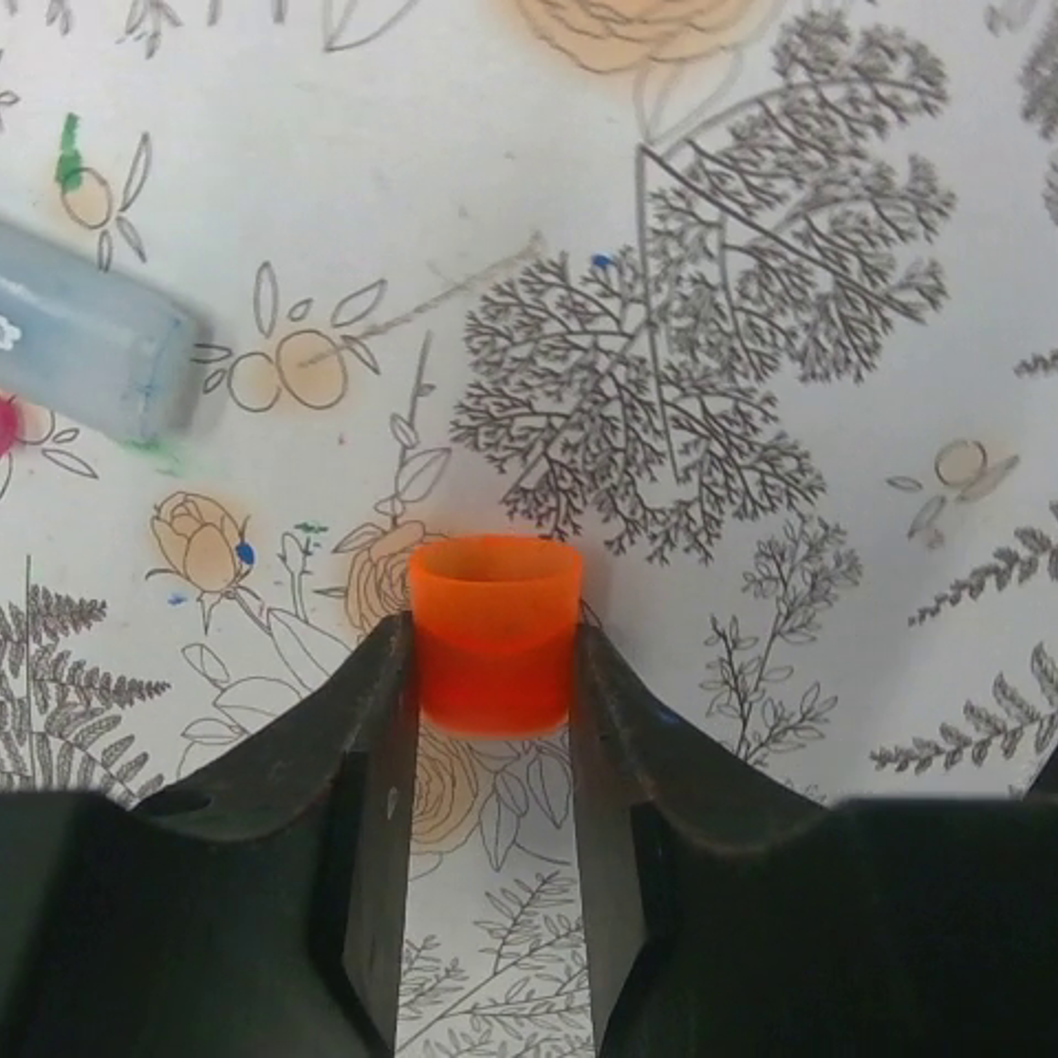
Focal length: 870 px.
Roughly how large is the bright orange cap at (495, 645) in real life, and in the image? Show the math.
Actual span ~ 3.3 cm
Edge pixels: (495, 536), (495, 737)
Span in the image = 737 - 536 = 201 px
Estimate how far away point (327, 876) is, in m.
0.064
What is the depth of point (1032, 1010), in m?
0.029
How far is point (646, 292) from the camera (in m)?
0.127
